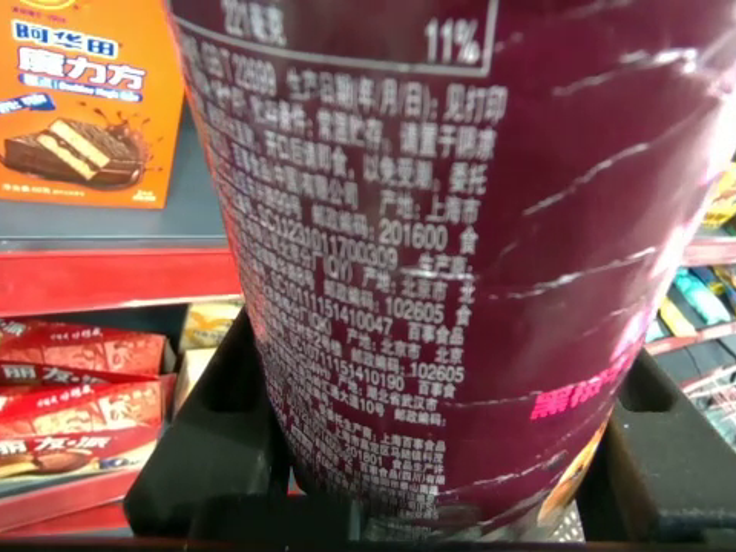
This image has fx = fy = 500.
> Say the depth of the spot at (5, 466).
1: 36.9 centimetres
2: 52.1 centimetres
2
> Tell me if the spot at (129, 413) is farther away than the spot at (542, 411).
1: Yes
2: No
1
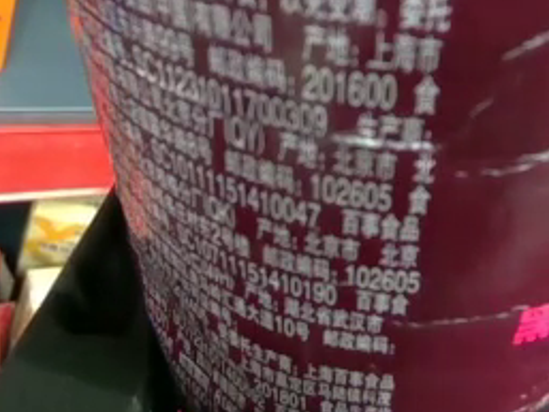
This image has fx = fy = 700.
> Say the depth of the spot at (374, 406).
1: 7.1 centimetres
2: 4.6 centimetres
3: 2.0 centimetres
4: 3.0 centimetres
1
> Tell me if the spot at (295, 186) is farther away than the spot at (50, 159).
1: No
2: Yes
1
